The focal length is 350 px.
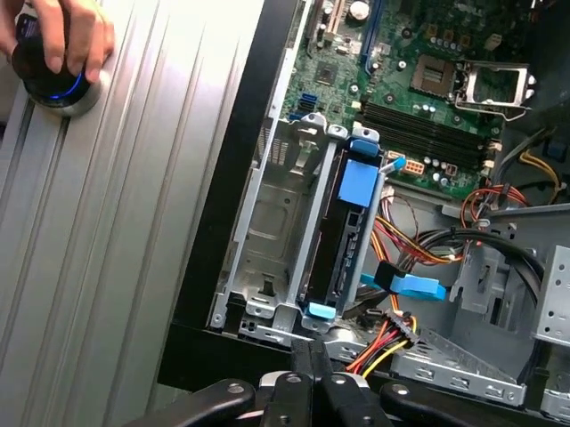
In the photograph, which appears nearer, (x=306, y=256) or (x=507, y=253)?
(x=306, y=256)

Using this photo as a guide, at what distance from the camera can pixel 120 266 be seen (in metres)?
0.368

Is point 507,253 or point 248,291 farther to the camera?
point 507,253

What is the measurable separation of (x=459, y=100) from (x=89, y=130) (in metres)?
0.394

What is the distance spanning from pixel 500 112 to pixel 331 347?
0.308 metres

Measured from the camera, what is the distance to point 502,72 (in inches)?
14.55

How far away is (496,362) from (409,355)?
135 mm

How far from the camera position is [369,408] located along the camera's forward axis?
0.091 metres

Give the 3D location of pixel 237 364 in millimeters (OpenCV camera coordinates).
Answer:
(-27, 82, 197)

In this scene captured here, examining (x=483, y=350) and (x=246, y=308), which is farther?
(x=483, y=350)

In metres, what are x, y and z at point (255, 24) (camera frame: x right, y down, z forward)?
(-0.033, -0.214, 0.386)

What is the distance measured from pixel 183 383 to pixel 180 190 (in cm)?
22.3

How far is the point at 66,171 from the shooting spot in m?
0.369

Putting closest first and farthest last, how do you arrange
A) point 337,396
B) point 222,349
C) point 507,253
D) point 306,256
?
point 337,396 → point 222,349 → point 306,256 → point 507,253

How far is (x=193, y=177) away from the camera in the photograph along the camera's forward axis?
0.376 m

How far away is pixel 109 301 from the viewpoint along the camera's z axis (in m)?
0.367

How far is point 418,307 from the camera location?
37.6 centimetres

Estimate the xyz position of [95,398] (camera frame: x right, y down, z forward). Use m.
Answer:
(-0.197, 0.187, 0.362)

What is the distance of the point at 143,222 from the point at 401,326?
279 millimetres

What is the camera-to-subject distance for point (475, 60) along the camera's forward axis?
0.368m

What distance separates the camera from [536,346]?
0.238 meters

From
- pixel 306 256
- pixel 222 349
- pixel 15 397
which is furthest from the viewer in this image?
pixel 15 397

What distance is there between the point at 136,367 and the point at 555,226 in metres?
0.406
